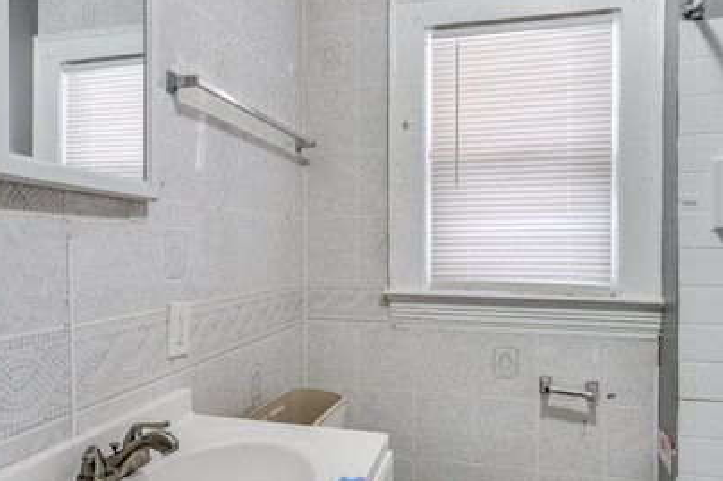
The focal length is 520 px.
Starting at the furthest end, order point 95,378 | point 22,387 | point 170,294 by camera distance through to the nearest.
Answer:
point 170,294, point 95,378, point 22,387

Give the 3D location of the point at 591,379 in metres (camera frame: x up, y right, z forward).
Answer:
(-0.45, 0.74, 1.68)

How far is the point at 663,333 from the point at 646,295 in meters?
0.12

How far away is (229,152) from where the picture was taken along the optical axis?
142 cm

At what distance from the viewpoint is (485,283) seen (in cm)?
176

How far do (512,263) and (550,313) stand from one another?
0.20 metres

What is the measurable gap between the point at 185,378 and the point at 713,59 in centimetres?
163

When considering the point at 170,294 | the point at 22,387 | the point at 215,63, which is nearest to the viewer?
the point at 22,387

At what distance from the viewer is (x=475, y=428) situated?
5.83 ft

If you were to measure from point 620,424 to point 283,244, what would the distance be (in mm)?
1229

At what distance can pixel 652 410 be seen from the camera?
163cm

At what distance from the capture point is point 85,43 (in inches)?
36.7

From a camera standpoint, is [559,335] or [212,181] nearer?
[212,181]

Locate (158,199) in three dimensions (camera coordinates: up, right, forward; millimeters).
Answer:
(86, -434, 1111)

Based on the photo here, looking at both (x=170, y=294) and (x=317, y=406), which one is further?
(x=317, y=406)

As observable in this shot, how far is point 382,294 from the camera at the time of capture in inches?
73.3

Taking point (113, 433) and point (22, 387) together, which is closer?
point (22, 387)

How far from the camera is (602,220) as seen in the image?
1.69 meters

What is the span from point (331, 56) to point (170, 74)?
877 millimetres

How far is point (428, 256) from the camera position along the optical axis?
5.99 feet

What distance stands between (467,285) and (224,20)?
1104 mm

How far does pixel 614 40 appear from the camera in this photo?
5.56 ft

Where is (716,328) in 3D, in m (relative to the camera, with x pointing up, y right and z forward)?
(-0.25, 0.99, 1.46)
